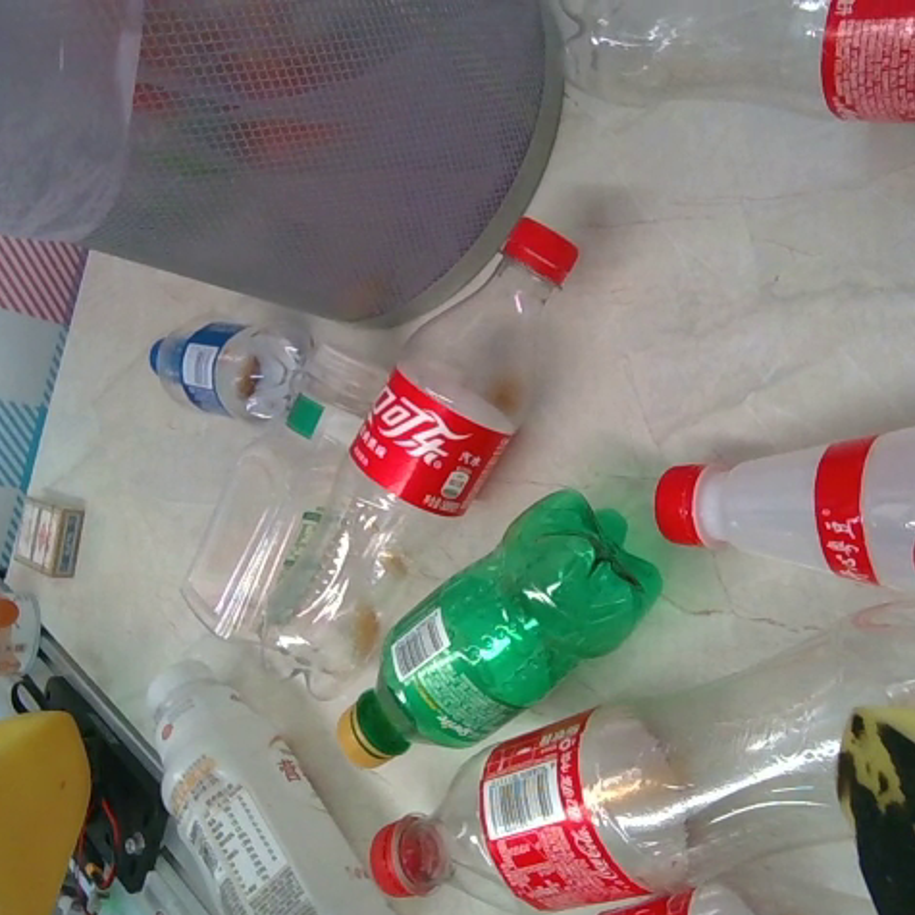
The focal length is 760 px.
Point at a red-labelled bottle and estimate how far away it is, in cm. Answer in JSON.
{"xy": [669, 810], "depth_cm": 23.9}
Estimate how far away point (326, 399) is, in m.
0.38
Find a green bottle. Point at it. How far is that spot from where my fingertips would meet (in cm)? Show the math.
Where the fingertips would meet: pixel (459, 750), depth ≈ 9.3 cm
Green bottle: pixel (505, 627), depth ≈ 27.9 cm
Ahead = object depth - fingertip depth = 27.9 - 9.3 = 18.6 cm
Right of the fingertips ≈ 2.0 cm
Down from the fingertips ≈ 2.5 cm
Distance = √(ahead² + right² + down²) = √(18.6² + 2.0² + 2.5²) = 18.9 cm
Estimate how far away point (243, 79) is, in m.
0.25
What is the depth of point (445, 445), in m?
0.32
